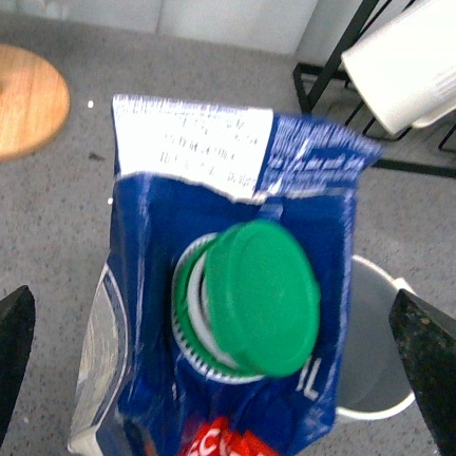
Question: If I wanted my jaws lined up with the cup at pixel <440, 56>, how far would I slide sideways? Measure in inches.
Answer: right by 7.3 inches

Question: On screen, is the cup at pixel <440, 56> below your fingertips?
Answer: no

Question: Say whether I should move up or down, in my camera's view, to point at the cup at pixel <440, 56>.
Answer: up

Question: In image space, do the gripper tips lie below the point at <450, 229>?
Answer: yes

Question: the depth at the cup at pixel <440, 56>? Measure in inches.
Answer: 11.9 inches

